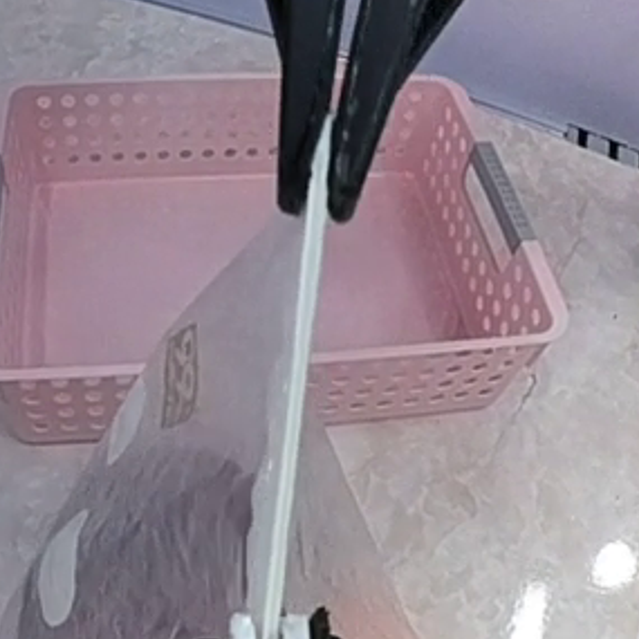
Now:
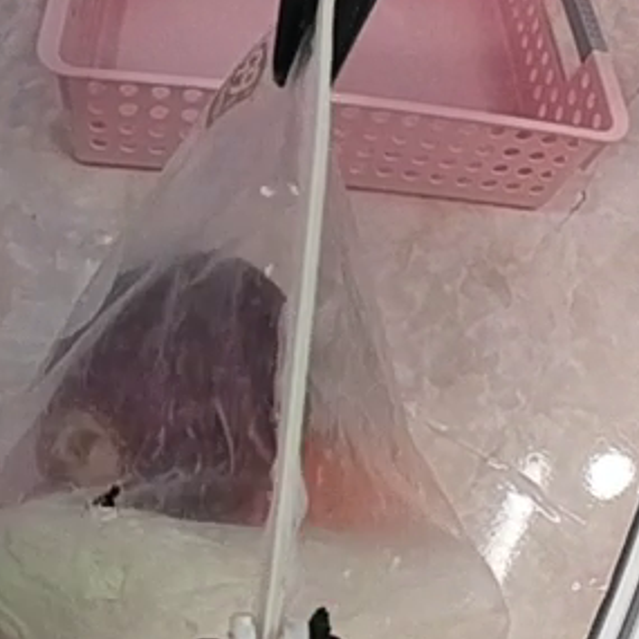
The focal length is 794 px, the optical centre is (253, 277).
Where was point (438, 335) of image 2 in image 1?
[408, 561]
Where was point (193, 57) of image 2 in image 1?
[122, 309]
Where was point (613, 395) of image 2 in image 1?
[592, 579]
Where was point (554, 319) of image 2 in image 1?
[522, 517]
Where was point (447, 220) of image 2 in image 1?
[400, 439]
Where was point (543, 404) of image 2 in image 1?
[523, 606]
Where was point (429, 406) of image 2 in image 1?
[409, 635]
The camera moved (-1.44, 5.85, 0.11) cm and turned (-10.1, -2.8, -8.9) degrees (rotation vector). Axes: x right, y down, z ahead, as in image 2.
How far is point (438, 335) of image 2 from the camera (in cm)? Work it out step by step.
Match in image 1: (408, 561)
Lens distortion: too large to triangulate
Estimated depth ≈ 39.7 cm
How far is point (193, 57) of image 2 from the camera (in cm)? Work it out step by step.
Match in image 1: (122, 309)
Lens distortion: too large to triangulate
Estimated depth ≈ 45.8 cm
